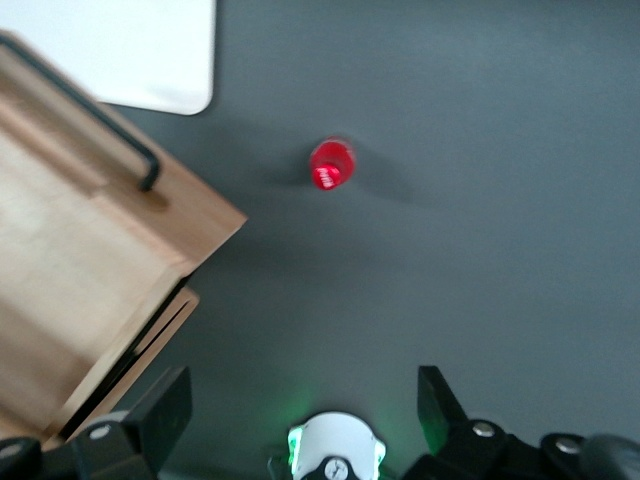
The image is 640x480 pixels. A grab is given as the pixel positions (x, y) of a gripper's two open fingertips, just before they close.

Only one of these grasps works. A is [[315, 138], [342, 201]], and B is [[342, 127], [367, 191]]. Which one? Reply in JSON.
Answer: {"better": "A", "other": "misses"}

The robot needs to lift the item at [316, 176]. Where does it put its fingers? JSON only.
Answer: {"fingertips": [[315, 142], [343, 197]]}

